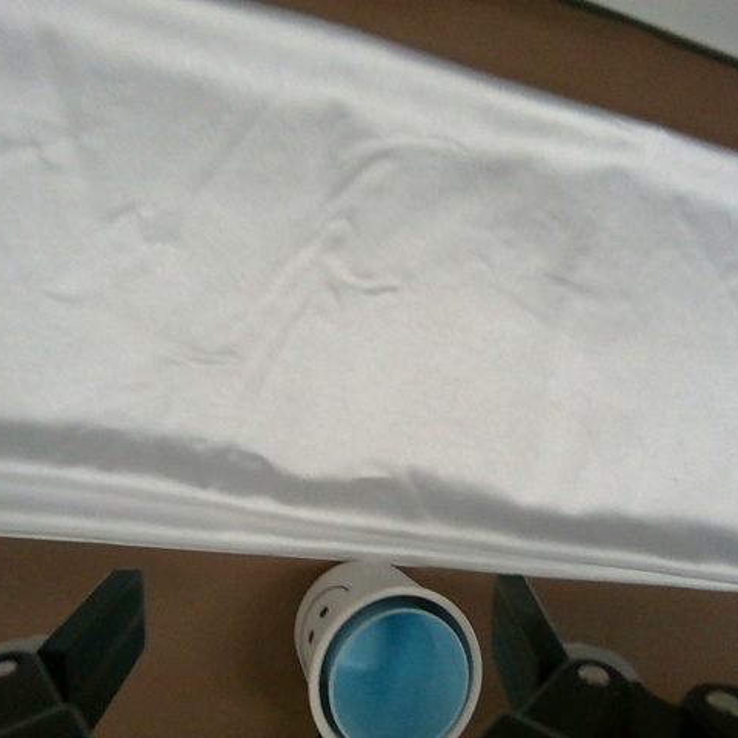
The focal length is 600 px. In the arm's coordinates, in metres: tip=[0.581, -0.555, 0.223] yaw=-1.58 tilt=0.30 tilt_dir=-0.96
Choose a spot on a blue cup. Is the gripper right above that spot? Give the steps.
Blue cup: at (422, 652)
Spot straight below the gripper: (256, 505)
Error right in the picture ≈ 0.085 m
Error up in the picture ≈ -0.077 m
Picture right, in the arm's axes = (cos(yaw), sin(yaw)) = (cos(-1.58), sin(-1.58)) = (-0.009, -1.000)
Picture up, in the arm's axes = (-sin(yaw), cos(yaw)) = (1.000, -0.009)
Move = error right × picture right + error up × picture up = 0.085 × (-0.009, -1.000) + (-0.077) × (1.000, -0.009) = (-0.078, -0.084) m
New position = tip + move = (0.581, -0.555) + (-0.078, -0.084) = (0.503, -0.639) m
Distance to move = √((-0.078)² + (-0.084)²) = 0.115 m
Lined up (within 0.02 m)? 0.115 ≥ 0.02, so no
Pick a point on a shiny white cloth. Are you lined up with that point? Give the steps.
Shiny white cloth: at (231, 277)
Spot straight below the gripper: (256, 505)
Error right in the picture ≈ -0.015 m
Error up in the picture ≈ 0.145 m
Picture right, in the arm's axes = (cos(yaw), sin(yaw)) = (cos(-1.58), sin(-1.58)) = (-0.009, -1.000)
Picture up, in the arm's axes = (-sin(yaw), cos(yaw)) = (1.000, -0.009)
Move = error right × picture right + error up × picture up = -0.015 × (-0.009, -1.000) + 0.145 × (1.000, -0.009) = (0.145, 0.014) m
New position = tip + move = (0.581, -0.555) + (0.145, 0.014) = (0.726, -0.541) m
Distance to move = √(0.145² + 0.014²) = 0.146 m
Lined up (within 0.02 m)? 0.146 ≥ 0.02, so no
